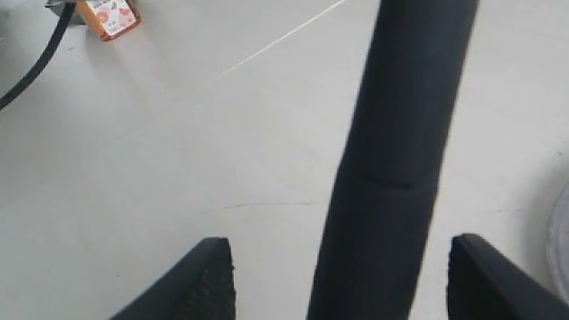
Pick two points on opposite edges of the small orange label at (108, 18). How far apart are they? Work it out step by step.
Actual size ≈ 10.6 cm
Endpoints: (85, 23), (138, 12)
Size in the image = sqrt((138 - 85)^2 + (23 - 12)^2) = 54 px
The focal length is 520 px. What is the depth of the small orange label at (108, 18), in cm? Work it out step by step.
Distance from the camera = focal length * actual size / size in the image = 520 * 10.6 / 54 = 102.1 cm
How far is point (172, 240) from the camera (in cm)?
45.7
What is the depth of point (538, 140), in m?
0.404
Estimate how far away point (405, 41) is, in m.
0.082
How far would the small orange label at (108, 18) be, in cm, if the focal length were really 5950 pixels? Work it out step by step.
Distance from the camera = focal length * actual size / size in the image = 5950 * 10.6 / 54 = 1168.0 cm
